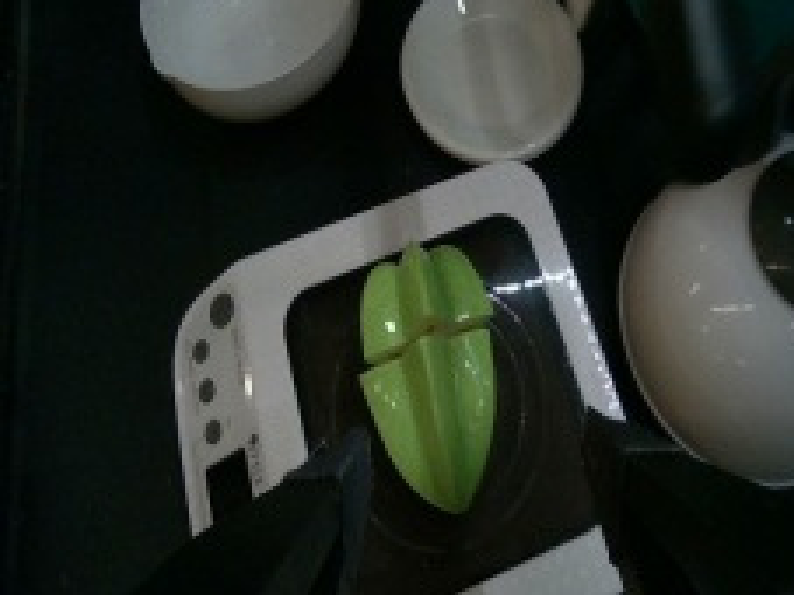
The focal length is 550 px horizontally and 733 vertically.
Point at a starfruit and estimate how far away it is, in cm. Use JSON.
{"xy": [438, 369], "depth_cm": 19.7}
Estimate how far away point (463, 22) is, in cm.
31.6
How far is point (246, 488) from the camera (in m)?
0.232
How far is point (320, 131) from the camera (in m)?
0.306
